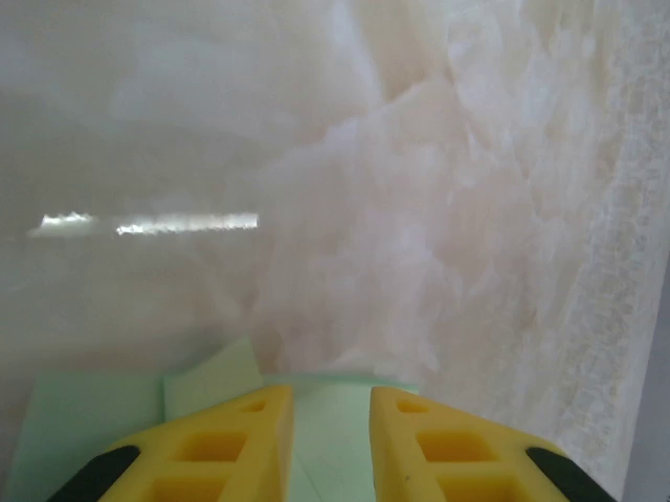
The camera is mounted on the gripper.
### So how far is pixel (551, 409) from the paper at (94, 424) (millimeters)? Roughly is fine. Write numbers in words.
two hundred fifty-one millimetres

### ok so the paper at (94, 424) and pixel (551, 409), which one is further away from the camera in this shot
pixel (551, 409)

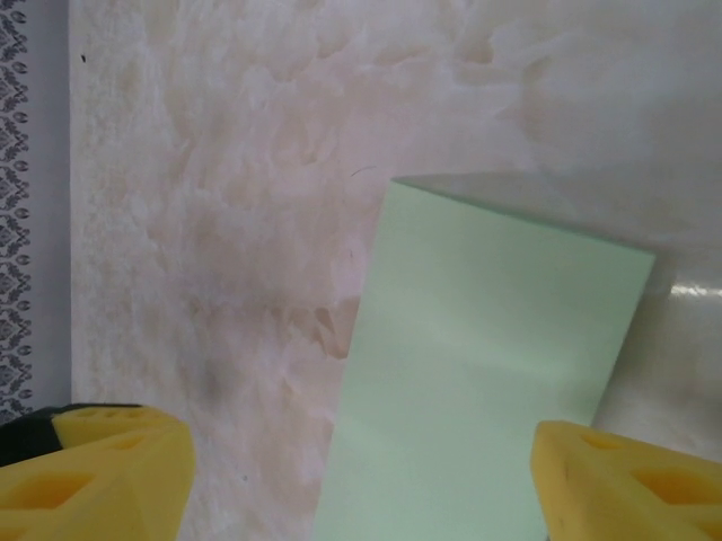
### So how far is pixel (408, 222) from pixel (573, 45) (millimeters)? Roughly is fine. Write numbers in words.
seventy-one millimetres

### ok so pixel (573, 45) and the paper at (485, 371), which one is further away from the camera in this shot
the paper at (485, 371)

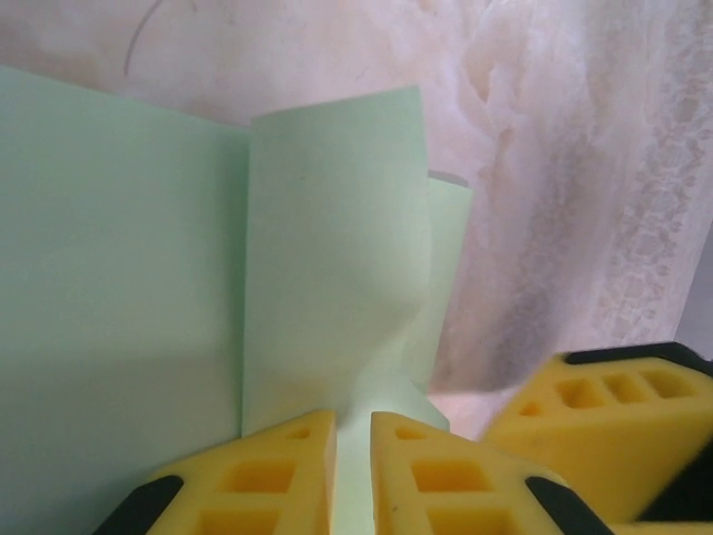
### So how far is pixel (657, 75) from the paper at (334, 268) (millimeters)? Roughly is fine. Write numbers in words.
two hundred eleven millimetres

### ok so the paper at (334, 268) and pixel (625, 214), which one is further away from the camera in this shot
pixel (625, 214)

